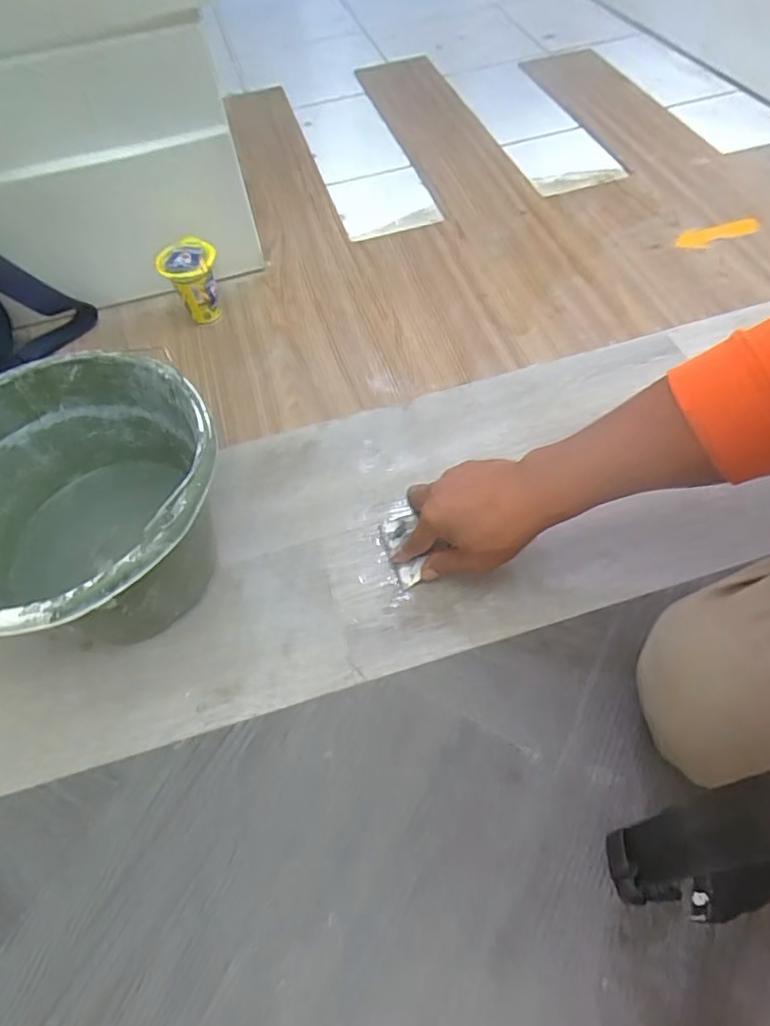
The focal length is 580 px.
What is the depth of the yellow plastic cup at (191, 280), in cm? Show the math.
Opposite edges: (197, 237), (197, 323)
Physical size ≈ 11.0 cm
Size in the image = 323 - 237 = 86 px
Depth = focal length * physical size / size in the image = 580 * 11.0 / 86 = 74.2 cm
